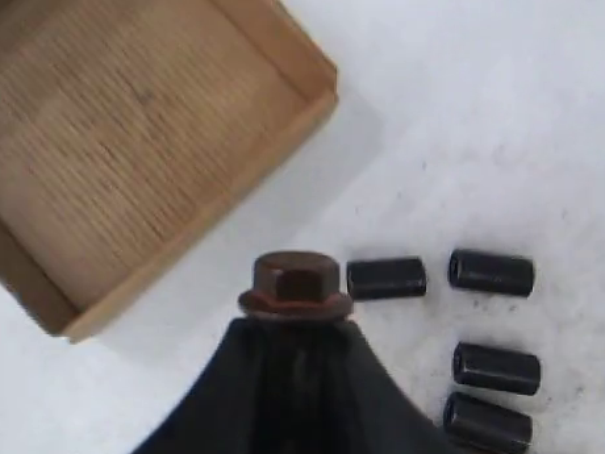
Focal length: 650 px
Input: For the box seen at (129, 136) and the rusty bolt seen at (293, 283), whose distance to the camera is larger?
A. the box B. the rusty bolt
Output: A
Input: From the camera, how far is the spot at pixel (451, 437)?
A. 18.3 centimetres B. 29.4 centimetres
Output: B
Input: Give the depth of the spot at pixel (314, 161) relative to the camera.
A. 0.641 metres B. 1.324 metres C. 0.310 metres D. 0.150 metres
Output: C
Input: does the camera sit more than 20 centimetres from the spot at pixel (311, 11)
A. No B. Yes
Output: B
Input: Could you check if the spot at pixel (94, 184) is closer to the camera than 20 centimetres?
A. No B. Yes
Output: A
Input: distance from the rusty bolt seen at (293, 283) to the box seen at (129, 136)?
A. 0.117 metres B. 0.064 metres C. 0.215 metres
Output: C
